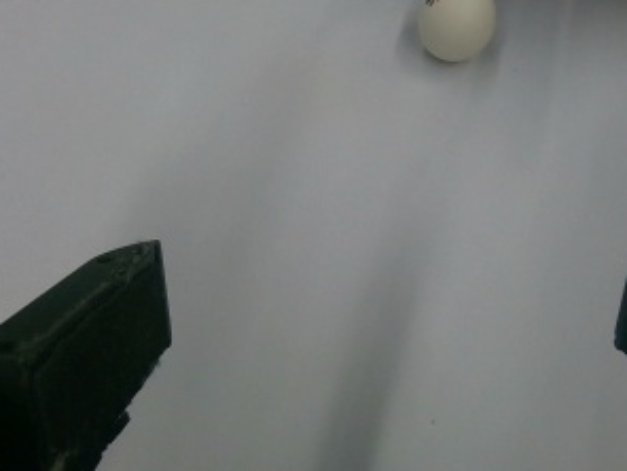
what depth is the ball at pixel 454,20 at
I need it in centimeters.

Estimated at 22.0 centimeters.

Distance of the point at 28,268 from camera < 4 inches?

no

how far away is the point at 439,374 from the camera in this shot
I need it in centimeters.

About 19.7 centimeters.

